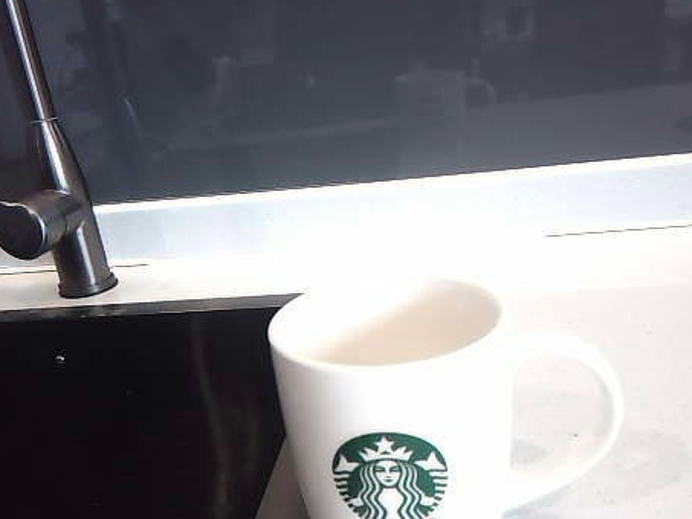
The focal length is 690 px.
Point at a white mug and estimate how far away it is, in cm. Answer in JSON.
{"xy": [393, 370], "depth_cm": 21.2}
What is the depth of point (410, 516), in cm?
24.0
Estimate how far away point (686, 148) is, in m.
0.56
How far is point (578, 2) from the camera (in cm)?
52.7
